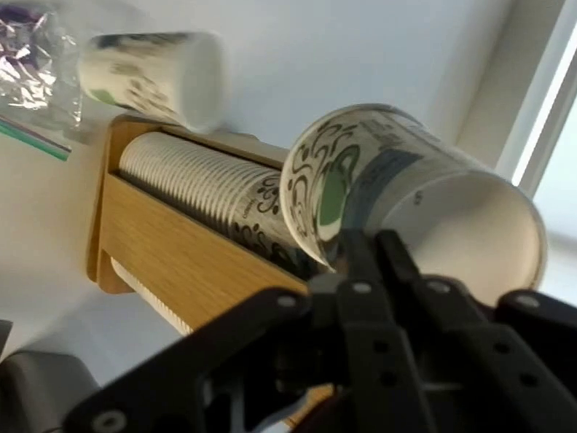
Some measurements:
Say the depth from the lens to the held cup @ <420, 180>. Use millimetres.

167 mm

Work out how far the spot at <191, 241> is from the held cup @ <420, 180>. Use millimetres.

326 mm

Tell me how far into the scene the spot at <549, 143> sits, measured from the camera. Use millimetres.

1071 mm

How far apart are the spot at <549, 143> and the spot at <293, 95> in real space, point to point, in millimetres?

568 mm

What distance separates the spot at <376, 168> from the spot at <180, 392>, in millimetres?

111 mm

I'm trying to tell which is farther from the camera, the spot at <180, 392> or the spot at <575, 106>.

the spot at <575, 106>

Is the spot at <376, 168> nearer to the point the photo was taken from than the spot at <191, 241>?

yes

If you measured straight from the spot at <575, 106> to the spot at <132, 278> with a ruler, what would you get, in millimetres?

914 mm

